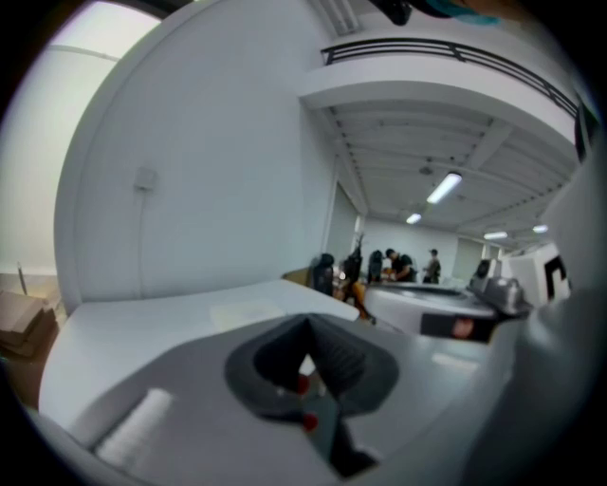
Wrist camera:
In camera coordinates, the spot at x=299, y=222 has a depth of 1.43 m.
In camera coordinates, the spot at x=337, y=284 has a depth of 2.15 m.
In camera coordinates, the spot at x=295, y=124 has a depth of 1.05 m.
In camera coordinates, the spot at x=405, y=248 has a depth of 4.58 m.
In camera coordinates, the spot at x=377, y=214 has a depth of 4.90 m.
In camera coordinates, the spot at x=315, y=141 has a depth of 1.39 m.
